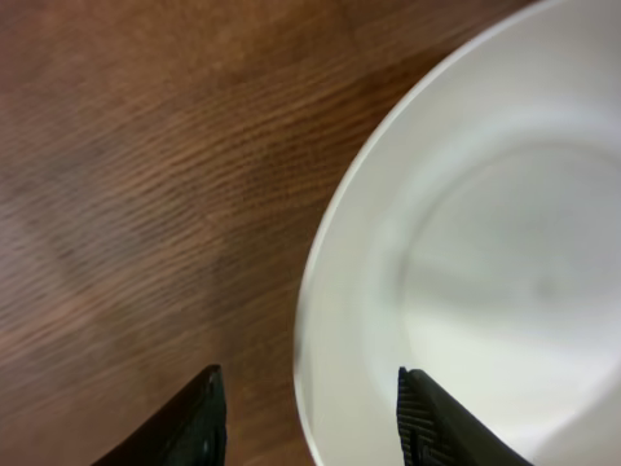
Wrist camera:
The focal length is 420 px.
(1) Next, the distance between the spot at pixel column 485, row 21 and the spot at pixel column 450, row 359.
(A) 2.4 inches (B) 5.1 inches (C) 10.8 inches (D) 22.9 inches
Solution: B
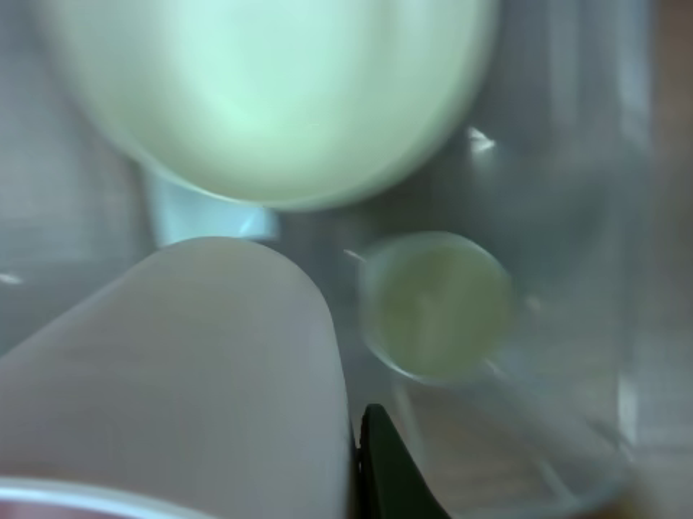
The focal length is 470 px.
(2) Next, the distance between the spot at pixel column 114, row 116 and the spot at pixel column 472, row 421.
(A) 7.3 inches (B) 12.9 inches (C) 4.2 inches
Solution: B
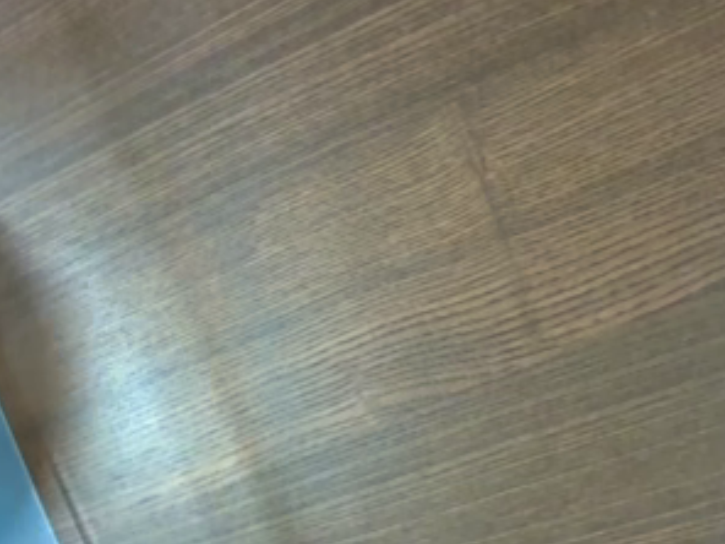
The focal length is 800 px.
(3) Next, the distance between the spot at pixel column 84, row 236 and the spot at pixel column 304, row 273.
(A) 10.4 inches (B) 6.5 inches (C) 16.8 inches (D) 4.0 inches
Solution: D
